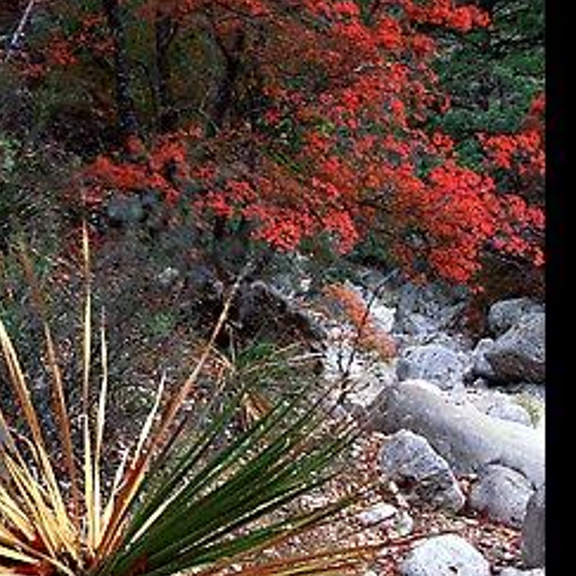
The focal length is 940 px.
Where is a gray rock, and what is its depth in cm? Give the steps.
Position in the image: (458, 430)
Endpoints: (375, 399), (544, 463)
Size in the image = √((544 - 375)² + (463 - 399)²) = 181 px
Physical size ≈ 72.4 cm
Distance from the camera = focal length · physical size / size in the image = 940 · 72.4 / 181 = 376.0 cm
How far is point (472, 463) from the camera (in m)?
3.693
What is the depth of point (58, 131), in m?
3.278
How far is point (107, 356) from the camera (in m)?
2.896
